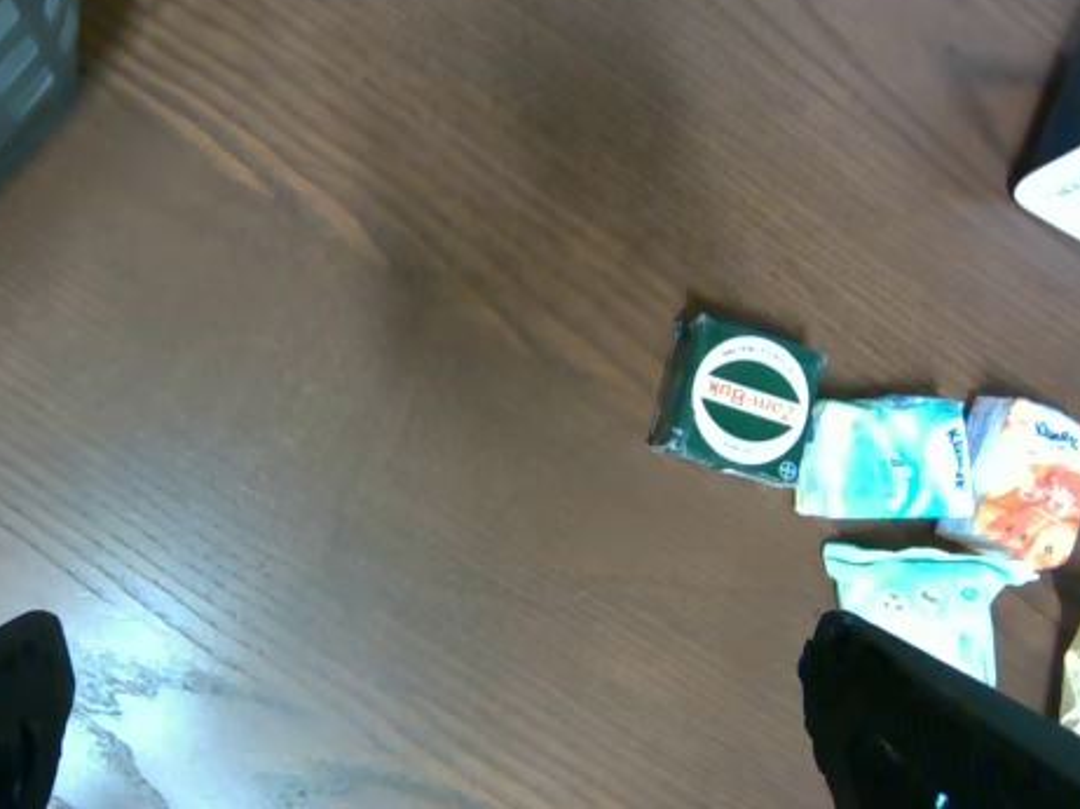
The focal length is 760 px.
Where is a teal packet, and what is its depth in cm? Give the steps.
Pixel: (884, 470)
Edges: (804, 458), (968, 458)
Span in the image = 968 - 804 = 164 px
Actual span ≈ 7.5 cm
Depth = focal length * actual span / span in the image = 760 * 7.5 / 164 = 34.8 cm
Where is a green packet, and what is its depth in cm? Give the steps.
Pixel: (739, 388)
Edges: (664, 381), (810, 417)
Span in the image = sqrt((810 - 664)^2 + (417 - 381)^2) = 150 px
Actual span ≈ 6.5 cm
Depth = focal length * actual span / span in the image = 760 * 6.5 / 150 = 32.9 cm
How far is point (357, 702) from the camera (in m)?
0.32
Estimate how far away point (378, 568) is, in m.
0.33
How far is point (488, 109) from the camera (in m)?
0.35
